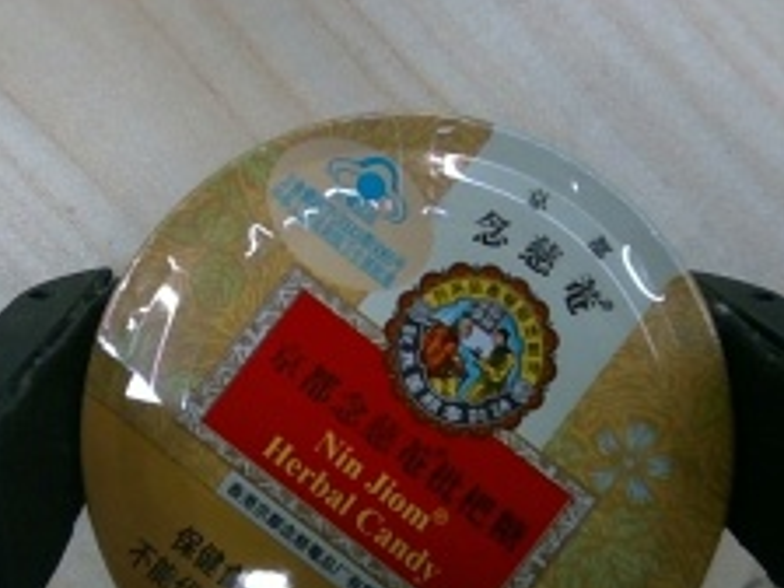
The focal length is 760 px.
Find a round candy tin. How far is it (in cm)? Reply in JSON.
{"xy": [411, 425], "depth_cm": 7.1}
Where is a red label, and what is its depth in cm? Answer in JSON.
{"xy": [432, 495], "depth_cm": 7.1}
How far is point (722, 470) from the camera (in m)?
0.072
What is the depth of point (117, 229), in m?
0.104
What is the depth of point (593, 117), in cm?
10.4
